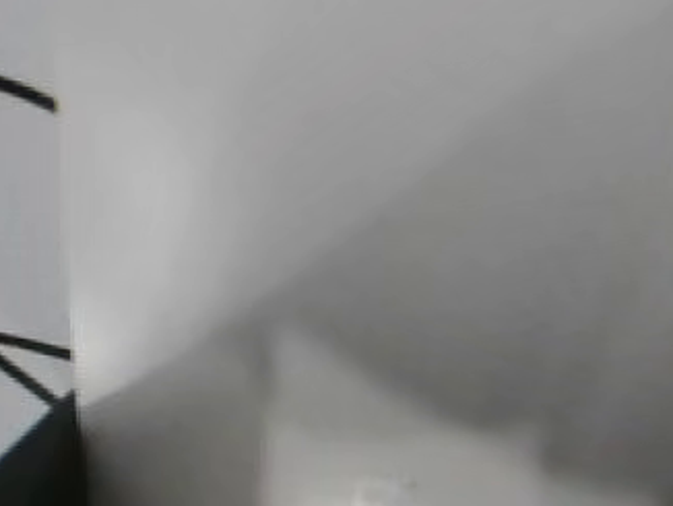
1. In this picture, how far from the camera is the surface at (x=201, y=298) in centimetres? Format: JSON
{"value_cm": 9.5}
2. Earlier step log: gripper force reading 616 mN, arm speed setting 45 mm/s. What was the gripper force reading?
The gripper force reading was 616 mN.
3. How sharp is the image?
Blurry and low in detail
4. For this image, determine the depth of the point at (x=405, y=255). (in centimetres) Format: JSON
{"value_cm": 9.1}
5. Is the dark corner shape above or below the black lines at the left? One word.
Below
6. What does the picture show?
A blurry close-up of a pale grey surface crossed by soft shadows, with a few dark lines and a dark shape along the left edge.
